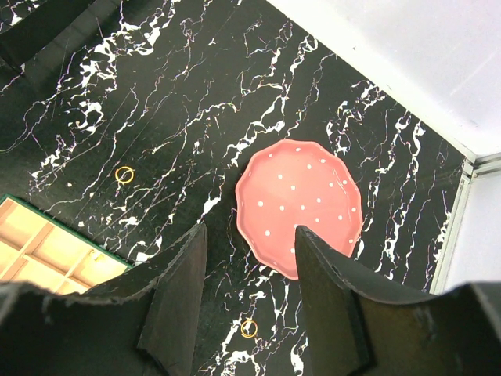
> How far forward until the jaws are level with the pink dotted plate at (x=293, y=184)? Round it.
It's 21 centimeters.
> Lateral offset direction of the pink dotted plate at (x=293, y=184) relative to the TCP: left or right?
Right!
